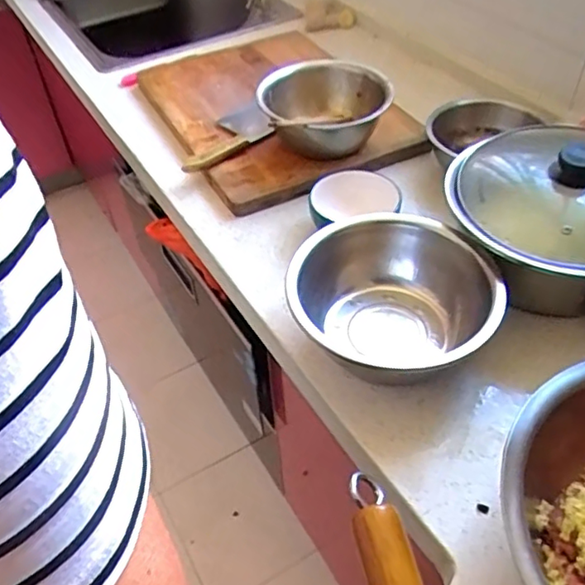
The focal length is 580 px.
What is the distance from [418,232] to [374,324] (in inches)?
4.98

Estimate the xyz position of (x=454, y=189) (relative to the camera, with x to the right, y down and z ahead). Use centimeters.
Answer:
(18.7, -11.9, 67.7)

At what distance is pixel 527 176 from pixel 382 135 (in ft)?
0.771

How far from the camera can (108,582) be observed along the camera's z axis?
0.193 metres

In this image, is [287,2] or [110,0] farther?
[110,0]

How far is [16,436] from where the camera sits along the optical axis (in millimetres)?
168

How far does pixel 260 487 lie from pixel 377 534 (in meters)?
0.962

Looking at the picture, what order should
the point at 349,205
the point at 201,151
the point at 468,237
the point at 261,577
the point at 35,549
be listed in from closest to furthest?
the point at 35,549, the point at 468,237, the point at 349,205, the point at 201,151, the point at 261,577

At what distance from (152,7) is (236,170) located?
91.5cm

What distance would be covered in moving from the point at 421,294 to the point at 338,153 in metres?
0.244

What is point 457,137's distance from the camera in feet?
2.749

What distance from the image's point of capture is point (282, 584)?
118.0 cm

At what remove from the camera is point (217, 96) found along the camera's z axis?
0.964 m

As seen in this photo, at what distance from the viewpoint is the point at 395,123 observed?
0.894 metres

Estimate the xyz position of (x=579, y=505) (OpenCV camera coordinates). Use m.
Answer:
(0.231, 0.171, 0.470)

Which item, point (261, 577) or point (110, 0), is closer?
point (261, 577)

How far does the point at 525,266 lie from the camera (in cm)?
59.6

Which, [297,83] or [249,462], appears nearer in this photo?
[297,83]

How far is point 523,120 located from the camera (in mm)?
810

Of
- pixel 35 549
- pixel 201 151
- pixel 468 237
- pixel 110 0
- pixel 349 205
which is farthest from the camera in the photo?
pixel 110 0

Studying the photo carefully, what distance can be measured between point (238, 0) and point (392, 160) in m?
0.621

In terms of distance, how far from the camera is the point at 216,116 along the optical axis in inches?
36.57

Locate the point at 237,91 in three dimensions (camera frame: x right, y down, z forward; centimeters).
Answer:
(-9.2, -33.2, 96.7)
